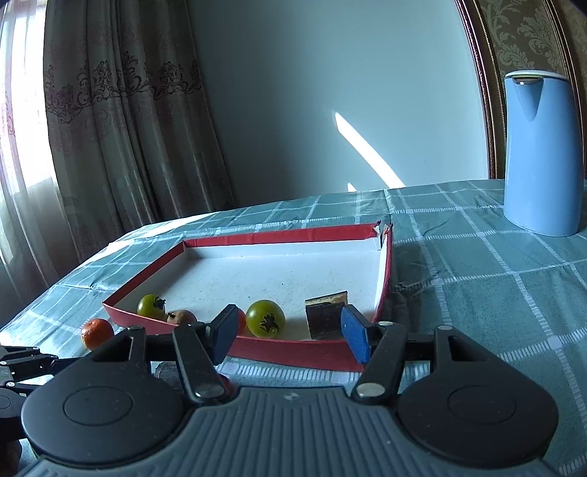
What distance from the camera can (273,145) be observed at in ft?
3.951

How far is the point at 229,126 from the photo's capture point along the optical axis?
4.130 feet

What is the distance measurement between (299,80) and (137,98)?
686mm

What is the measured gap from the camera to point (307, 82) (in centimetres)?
99.0

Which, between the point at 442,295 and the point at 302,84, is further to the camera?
the point at 302,84

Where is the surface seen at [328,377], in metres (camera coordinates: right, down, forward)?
(0.028, 0.096, 0.182)

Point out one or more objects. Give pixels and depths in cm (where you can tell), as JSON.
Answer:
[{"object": "blue kettle", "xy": [542, 154]}, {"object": "checked tablecloth", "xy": [495, 278], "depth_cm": 22.1}]

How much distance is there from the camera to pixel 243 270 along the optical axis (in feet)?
1.181

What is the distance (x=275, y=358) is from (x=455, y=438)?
171 millimetres

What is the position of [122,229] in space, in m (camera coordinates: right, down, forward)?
(-0.660, -0.059, 0.942)

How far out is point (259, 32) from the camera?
966mm

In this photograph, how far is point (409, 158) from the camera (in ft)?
3.058

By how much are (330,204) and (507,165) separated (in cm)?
35.4

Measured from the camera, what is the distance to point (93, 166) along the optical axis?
82.0 cm

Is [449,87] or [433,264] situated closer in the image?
[433,264]

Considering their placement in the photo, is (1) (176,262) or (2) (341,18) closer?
(1) (176,262)

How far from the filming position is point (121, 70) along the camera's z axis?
81.4cm

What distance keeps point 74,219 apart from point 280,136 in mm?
923
